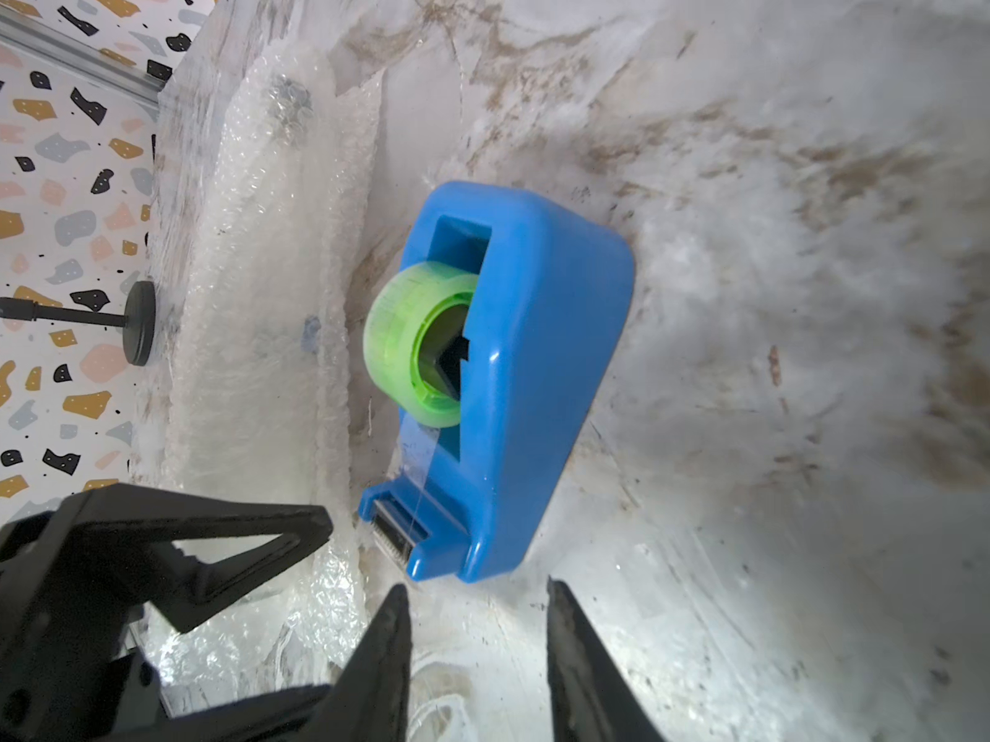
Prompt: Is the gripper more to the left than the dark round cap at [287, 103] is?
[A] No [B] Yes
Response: A

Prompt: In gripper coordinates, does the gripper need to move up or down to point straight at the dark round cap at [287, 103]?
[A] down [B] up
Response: B

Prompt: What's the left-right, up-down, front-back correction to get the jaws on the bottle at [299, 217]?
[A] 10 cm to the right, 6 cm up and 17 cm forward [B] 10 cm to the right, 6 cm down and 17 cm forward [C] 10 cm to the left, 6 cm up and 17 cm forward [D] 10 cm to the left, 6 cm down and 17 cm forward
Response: C

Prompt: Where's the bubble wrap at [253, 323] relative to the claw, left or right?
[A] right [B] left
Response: B

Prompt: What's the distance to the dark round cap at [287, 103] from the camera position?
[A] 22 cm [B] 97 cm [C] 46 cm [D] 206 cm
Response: A

